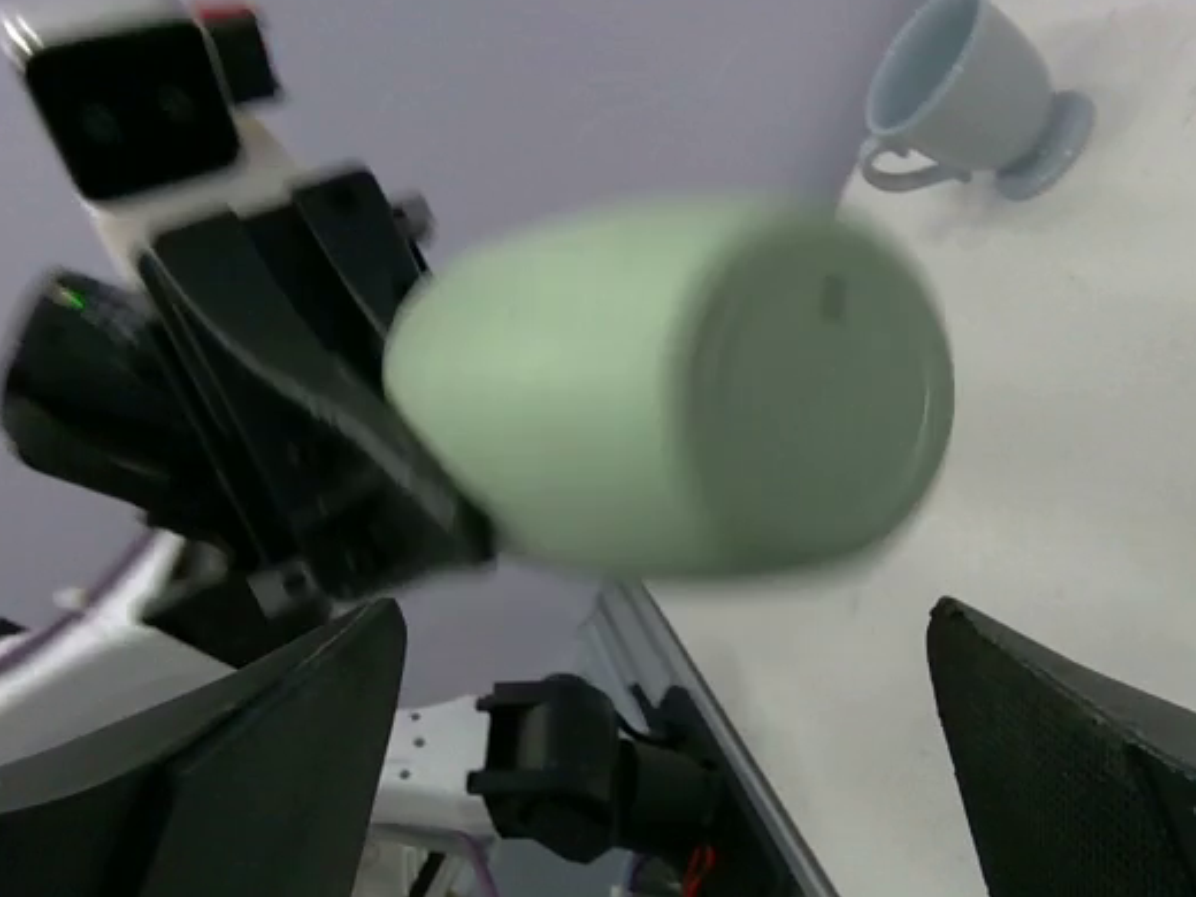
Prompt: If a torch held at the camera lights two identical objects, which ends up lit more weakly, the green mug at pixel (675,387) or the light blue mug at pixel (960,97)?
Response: the light blue mug

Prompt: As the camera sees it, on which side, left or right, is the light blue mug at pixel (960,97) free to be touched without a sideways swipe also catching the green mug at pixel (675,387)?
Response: right

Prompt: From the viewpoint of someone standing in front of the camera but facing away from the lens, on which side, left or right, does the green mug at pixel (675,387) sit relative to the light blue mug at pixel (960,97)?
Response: left

